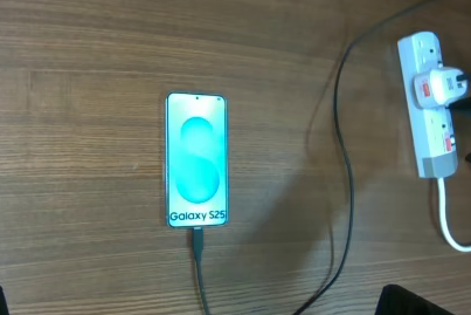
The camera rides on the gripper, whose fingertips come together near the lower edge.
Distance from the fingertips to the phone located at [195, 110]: 33.8 centimetres.
